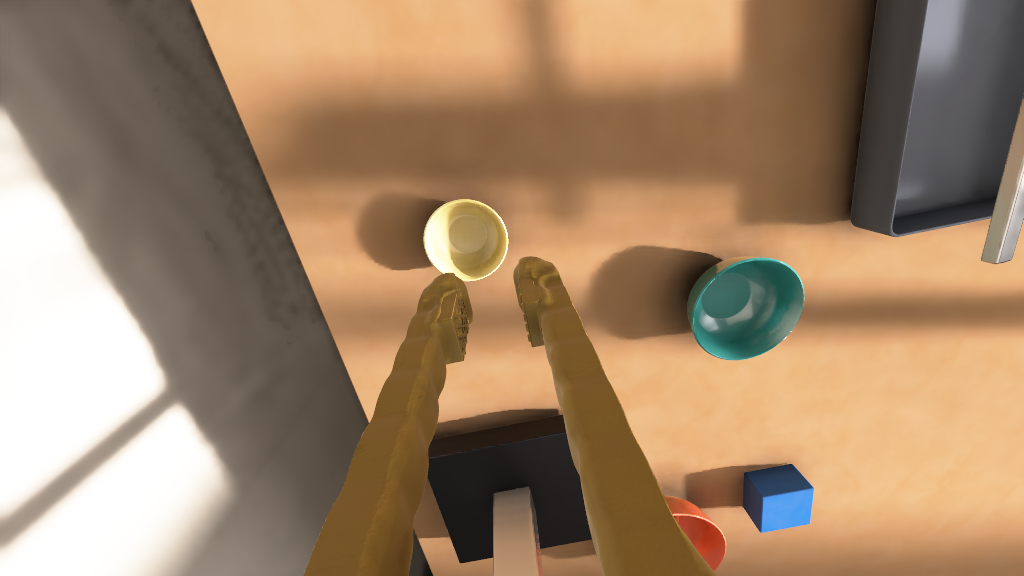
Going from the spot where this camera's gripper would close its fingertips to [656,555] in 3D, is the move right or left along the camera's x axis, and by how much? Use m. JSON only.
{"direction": "right", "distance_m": 0.028}

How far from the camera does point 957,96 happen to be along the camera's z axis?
354mm

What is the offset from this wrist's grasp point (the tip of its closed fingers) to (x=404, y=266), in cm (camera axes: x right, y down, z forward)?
(-10.0, -2.4, 22.6)

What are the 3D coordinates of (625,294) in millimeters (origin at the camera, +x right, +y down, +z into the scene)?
(121, 7, 423)

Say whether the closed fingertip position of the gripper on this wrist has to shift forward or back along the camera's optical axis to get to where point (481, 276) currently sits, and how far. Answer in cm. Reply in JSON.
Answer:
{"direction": "forward", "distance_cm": 19.8}

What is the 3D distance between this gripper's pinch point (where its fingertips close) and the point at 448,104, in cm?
24.3

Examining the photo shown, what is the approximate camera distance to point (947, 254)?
423 millimetres

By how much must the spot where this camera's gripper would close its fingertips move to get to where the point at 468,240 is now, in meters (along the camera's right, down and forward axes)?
(-0.034, -0.049, 0.212)

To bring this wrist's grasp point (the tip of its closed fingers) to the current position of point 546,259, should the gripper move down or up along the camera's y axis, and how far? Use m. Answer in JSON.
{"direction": "up", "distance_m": 0.032}

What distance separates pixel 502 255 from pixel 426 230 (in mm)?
71

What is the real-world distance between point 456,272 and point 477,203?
70 mm

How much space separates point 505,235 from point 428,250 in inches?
2.80

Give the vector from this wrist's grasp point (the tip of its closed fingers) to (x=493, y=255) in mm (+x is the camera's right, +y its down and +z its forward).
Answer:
(-9, -34, 209)

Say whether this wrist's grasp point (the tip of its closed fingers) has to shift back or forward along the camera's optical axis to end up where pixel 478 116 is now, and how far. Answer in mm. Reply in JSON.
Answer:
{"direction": "forward", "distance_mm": 179}

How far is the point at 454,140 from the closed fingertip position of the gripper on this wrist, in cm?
23.3

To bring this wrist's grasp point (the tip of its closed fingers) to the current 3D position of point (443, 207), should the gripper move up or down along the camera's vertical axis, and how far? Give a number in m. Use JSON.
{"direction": "up", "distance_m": 0.073}

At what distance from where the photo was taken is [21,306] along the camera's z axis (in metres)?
0.490

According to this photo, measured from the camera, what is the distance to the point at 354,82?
1.107 feet

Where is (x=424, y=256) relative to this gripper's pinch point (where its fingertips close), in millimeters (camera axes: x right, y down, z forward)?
(-79, -34, 224)

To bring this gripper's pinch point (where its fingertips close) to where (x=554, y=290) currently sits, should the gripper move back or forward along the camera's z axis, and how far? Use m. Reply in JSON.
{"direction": "back", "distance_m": 0.029}
